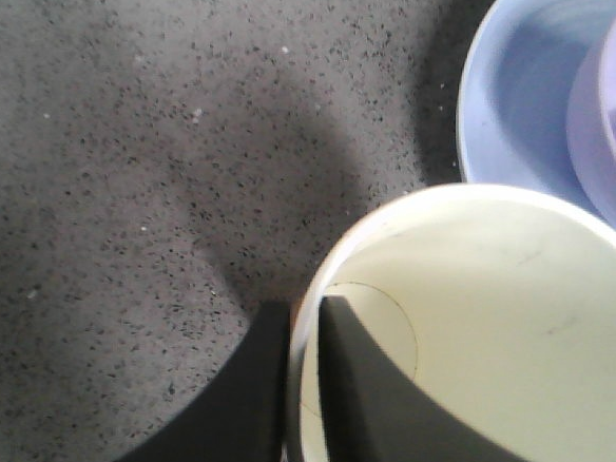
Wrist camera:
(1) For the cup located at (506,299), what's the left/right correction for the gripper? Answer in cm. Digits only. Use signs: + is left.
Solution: -6.0
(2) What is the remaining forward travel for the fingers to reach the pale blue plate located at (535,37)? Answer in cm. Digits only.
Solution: 17.2
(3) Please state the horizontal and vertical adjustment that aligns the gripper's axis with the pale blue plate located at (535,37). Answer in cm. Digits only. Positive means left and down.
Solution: [-12.0, -5.3]
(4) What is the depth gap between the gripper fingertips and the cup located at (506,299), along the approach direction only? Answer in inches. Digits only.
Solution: 1.1
